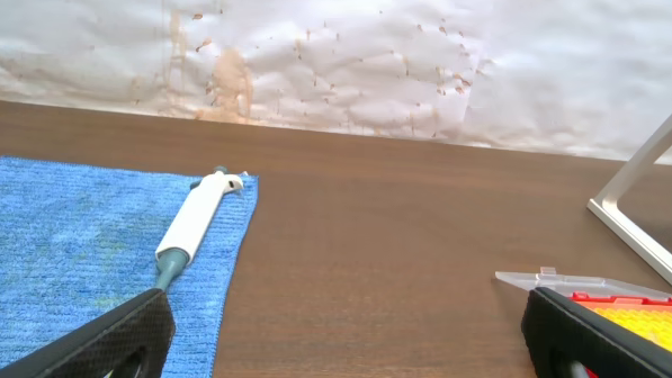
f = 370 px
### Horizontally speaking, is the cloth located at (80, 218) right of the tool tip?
no

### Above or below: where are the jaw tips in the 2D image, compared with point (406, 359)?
above

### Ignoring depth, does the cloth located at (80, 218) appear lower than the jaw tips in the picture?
no

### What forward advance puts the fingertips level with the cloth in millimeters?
213

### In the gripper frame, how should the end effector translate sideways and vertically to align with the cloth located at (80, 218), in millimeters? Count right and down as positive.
-269, 122

